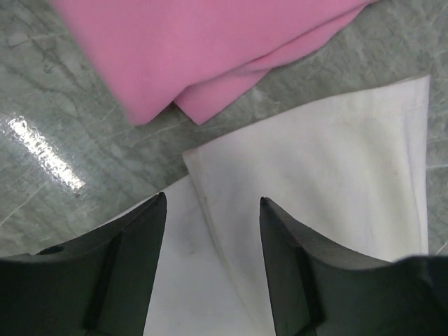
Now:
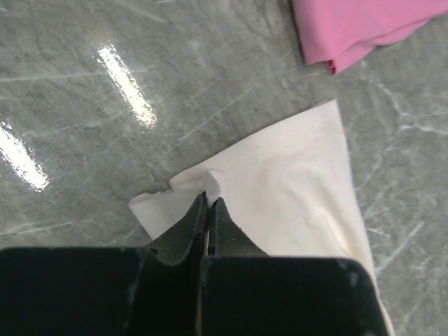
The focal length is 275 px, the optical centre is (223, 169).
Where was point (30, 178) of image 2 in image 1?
out of view
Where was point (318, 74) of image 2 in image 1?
[175, 127]
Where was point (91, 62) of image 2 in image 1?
out of view
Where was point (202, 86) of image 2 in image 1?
out of view
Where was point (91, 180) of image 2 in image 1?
out of view
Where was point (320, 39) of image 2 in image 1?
[121, 95]
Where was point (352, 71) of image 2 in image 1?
[238, 110]
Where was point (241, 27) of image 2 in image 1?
[22, 88]
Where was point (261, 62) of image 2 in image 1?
[70, 130]
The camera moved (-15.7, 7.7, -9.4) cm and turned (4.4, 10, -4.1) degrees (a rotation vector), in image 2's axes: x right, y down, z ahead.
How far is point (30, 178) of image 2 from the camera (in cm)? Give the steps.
Same point in image 1: out of view, so can't triangulate
Estimated depth: about 19.4 cm
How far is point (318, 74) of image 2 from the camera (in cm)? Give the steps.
Same point in image 1: (175, 127)
Lens distortion: small
With the camera's turn undone = (175, 127) rotated by (-4.4, -10, 4.1) degrees = (127, 142)
Parallax in x = 127 - 318 = -191 px
Pixels from centre = 127 - 223 = -96 px
Depth = (focal length * move right - pixels from centre * move ahead) / parallax = (275 * (-15.7) - (-96) * (-9.4)) / (-191) = (-4317.5 - 902.4) / (-191) = -5219.9 / (-191) = 27.3 cm
